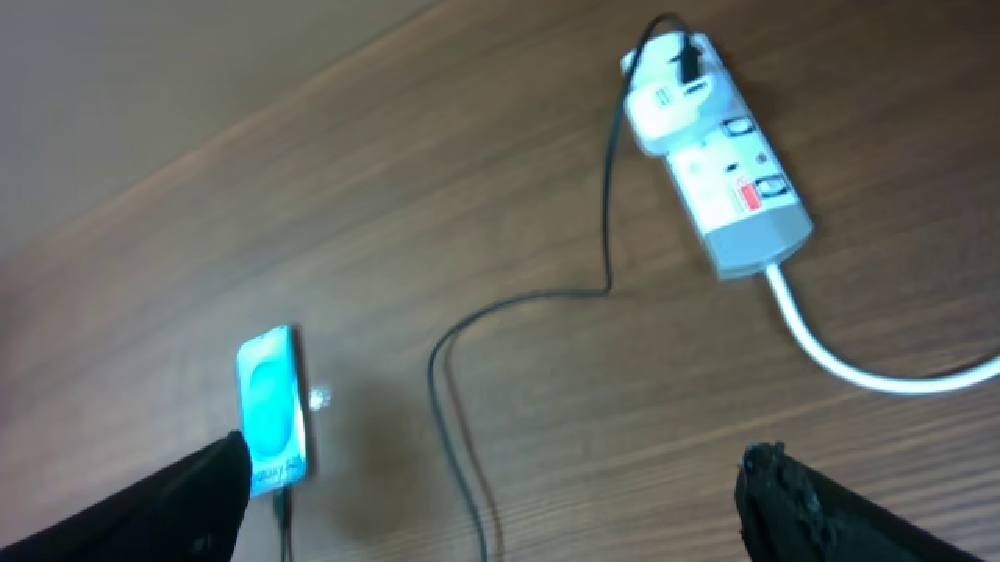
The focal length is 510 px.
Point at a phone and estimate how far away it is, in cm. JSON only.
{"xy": [272, 422], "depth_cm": 46.1}
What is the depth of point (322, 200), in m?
0.540
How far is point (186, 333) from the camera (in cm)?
55.3
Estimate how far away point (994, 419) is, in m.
0.285
